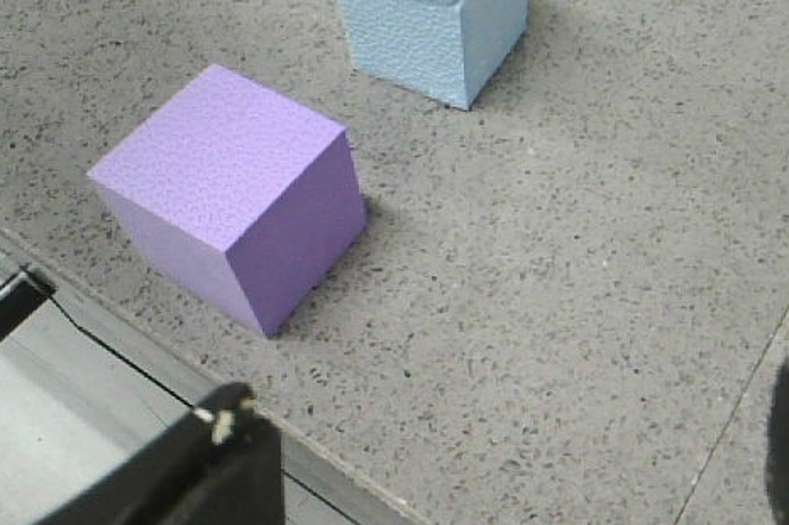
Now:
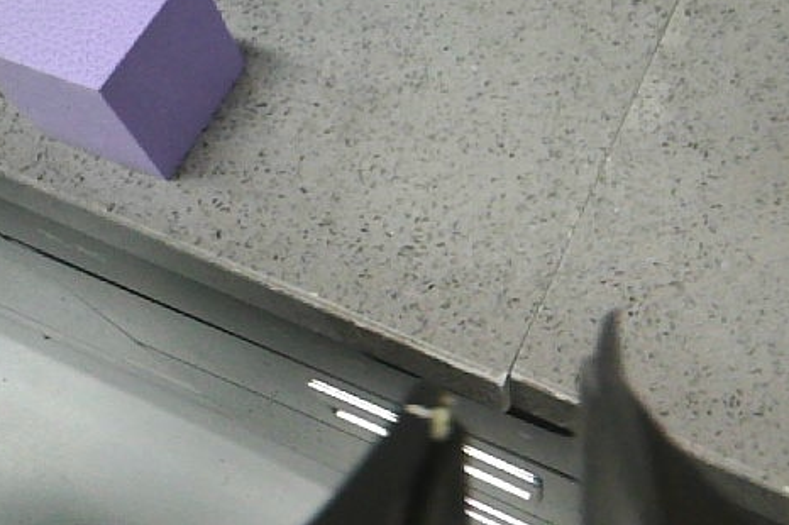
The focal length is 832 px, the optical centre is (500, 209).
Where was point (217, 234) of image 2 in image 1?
[309, 410]
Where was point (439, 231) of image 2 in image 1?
[548, 448]
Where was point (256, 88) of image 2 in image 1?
[374, 251]
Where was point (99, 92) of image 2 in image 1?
[223, 253]
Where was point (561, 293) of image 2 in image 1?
out of view
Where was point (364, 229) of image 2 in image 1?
[467, 431]
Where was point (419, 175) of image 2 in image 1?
[533, 377]
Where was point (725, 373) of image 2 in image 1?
out of view
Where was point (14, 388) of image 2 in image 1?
[46, 452]
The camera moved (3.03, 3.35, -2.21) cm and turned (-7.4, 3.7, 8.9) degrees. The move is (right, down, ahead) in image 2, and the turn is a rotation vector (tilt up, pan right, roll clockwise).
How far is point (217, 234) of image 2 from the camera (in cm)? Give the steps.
Same point in image 1: (309, 410)
Lens distortion: small
Without the rotation = (309, 410) rotated by (7.4, -3.7, -8.9) degrees = (282, 333)
Shift in y = 333 − 234 = 99 px
Pixels from centre = 333 − 209 = 124 px
Depth = (focal length × move down − pixels from centre × move ahead) ÷ shift = (832 × 3.35 − 124 × (-2.21)) ÷ 99 = (2787.2 − (-274.04)) ÷ 99 = 3061.24 ÷ 99 = 30.9 cm
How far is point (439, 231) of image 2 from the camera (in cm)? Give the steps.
Same point in image 1: (548, 448)
Lens distortion: small
Without the rotation = (548, 448) rotated by (7.4, -3.7, -8.9) degrees = (521, 329)
Shift in y = 329 − 231 = 98 px
Pixels from centre = 329 − 209 = 120 px
Depth = (focal length × move down − pixels from centre × move ahead) ÷ shift = (832 × 3.35 − 120 × (-2.21)) ÷ 98 = (2787.2 − (-265.2)) ÷ 98 = 3052.4 ÷ 98 = 31.1 cm
